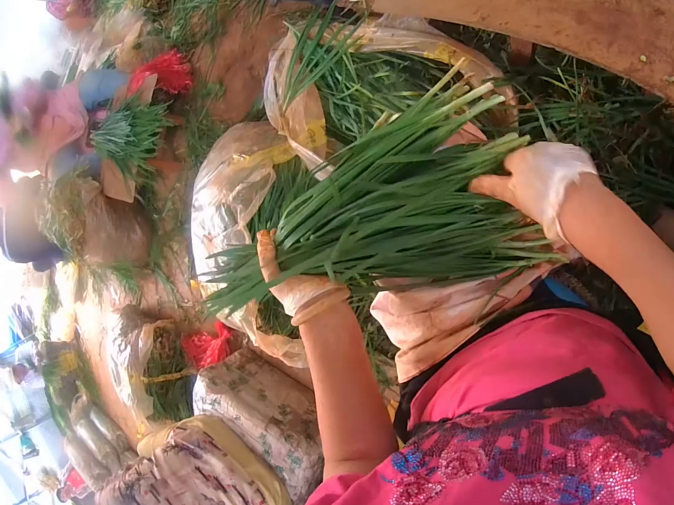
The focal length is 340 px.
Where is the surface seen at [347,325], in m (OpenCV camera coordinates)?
(0.011, 0.081, 0.373)

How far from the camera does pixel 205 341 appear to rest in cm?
124.3

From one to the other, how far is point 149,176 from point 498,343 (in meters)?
1.25

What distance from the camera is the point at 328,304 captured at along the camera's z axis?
0.38m

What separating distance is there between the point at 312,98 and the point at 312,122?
0.234 ft

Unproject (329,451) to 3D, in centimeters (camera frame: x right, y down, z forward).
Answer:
(-1.7, 21.7, 32.9)

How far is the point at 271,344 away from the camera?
79.1 cm

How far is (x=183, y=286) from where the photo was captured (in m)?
1.36

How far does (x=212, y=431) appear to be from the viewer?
2.730ft

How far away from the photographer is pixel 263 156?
0.76 m

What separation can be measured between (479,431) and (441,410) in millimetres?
111

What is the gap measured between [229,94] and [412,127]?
1068mm

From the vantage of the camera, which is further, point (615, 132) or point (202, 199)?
point (202, 199)

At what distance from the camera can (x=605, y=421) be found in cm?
15.1

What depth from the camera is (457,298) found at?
14.48 inches

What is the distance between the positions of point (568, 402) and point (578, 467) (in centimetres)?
8.5

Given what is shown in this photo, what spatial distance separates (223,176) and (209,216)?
0.353ft

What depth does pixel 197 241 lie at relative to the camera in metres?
0.91

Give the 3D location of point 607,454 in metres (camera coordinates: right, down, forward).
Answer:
(0.155, 0.121, 0.126)
